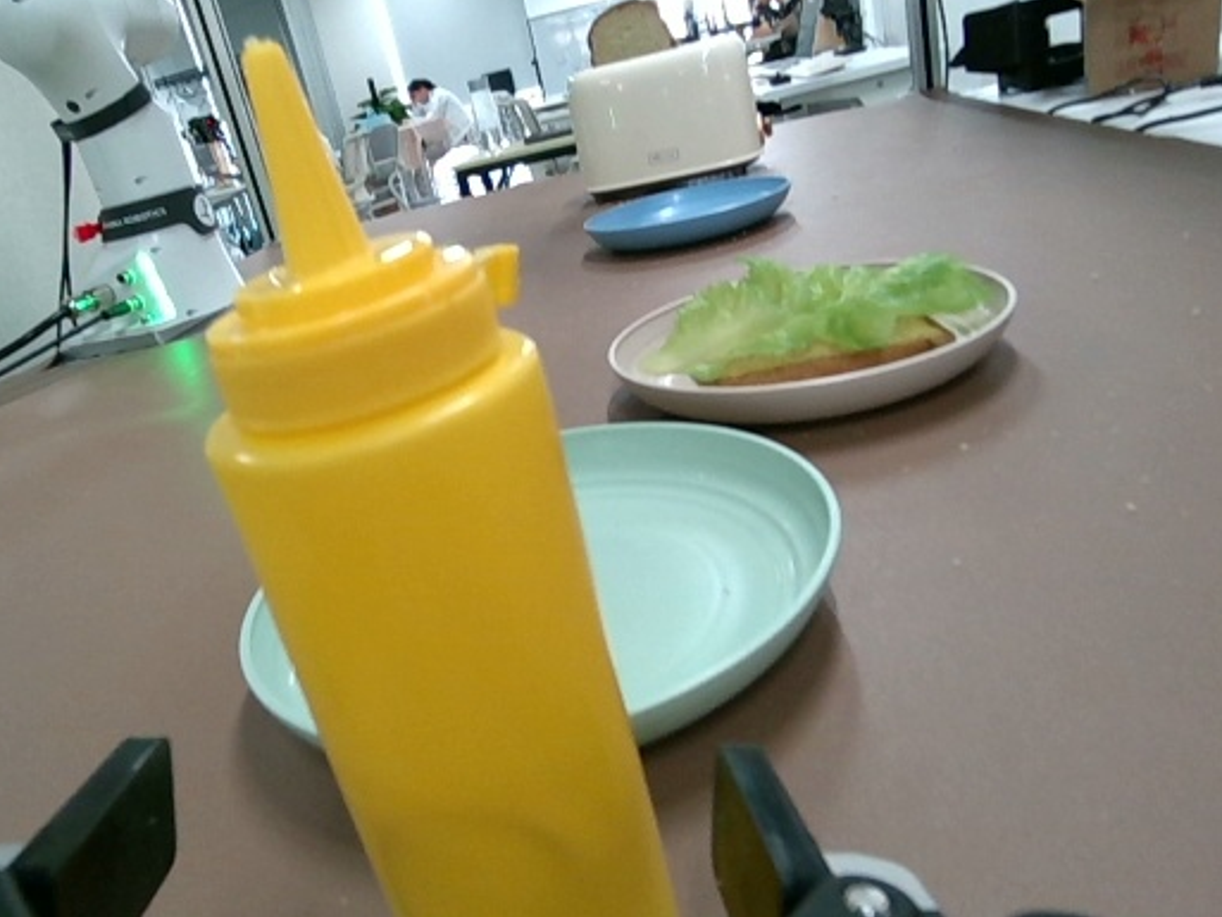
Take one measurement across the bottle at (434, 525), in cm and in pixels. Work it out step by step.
Real size ≈ 4.2 cm
Opposite edges: (255, 570), (570, 492)
Size in the image = sqrt((570 - 255)^2 + (570 - 492)^2) = 325 px
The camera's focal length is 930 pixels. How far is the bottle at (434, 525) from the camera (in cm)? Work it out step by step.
Depth = focal length * real size / size in the image = 930 * 4.2 / 325 = 12.0 cm
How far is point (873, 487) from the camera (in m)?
0.34
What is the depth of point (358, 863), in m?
0.23
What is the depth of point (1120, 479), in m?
0.31
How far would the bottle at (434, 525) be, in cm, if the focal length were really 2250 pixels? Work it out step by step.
Depth = focal length * real size / size in the image = 2250 * 4.2 / 325 = 29.1 cm
